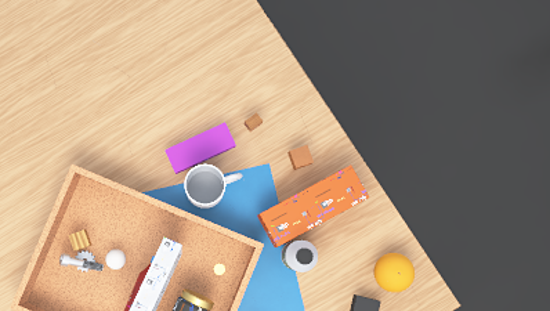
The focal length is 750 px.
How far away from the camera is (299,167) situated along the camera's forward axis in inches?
59.59

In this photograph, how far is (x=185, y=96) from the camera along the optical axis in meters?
1.524

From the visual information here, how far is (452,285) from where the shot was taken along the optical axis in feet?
7.869

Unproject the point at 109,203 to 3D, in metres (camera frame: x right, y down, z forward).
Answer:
(-0.331, 0.097, 1.477)

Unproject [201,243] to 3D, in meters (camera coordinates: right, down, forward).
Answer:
(-0.147, 0.176, 1.485)

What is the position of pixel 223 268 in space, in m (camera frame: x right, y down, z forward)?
(-0.103, 0.225, 1.481)

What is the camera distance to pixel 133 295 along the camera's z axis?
1.418m

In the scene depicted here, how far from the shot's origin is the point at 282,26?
2.451m

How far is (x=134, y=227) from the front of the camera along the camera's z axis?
1.476 meters

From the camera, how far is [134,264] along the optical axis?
57.77 inches

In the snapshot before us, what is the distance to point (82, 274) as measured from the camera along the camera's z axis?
4.775 ft

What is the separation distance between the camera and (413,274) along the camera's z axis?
4.811ft
